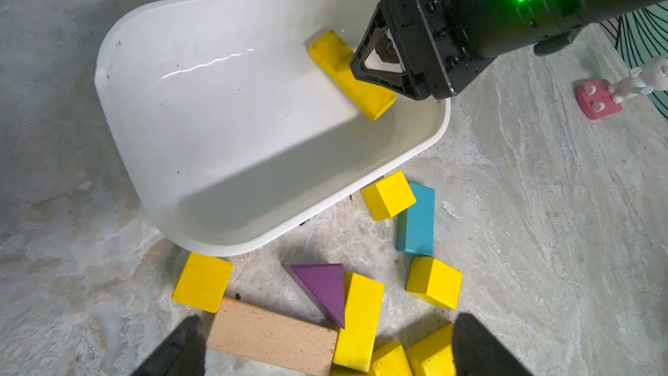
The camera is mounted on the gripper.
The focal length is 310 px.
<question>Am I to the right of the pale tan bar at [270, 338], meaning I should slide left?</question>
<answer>yep</answer>
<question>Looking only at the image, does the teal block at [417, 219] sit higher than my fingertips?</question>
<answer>Yep.</answer>
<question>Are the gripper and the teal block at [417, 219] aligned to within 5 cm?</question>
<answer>nope</answer>
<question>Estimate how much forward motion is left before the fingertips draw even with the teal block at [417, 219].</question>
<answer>Still 16.2 cm.</answer>
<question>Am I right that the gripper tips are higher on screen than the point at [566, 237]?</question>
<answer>Nope.</answer>
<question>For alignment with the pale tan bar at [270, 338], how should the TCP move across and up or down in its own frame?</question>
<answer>The in-plane displacement from the gripper axis to the pale tan bar at [270, 338] amounts to 4.1 cm left and 12.1 cm down.</answer>
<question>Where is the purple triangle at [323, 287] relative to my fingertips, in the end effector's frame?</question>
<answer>It's 0.4 cm left, 9.8 cm down and 9.7 cm forward.</answer>
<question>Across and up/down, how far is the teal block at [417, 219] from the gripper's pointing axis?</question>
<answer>Aligning the claw with the teal block at [417, 219] in the gripper's own frame takes 8.0 cm right and 9.4 cm down.</answer>
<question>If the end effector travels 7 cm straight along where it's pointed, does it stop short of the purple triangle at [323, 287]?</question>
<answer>yep</answer>
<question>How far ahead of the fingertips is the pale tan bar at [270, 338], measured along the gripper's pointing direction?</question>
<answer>Approx. 7.6 cm.</answer>
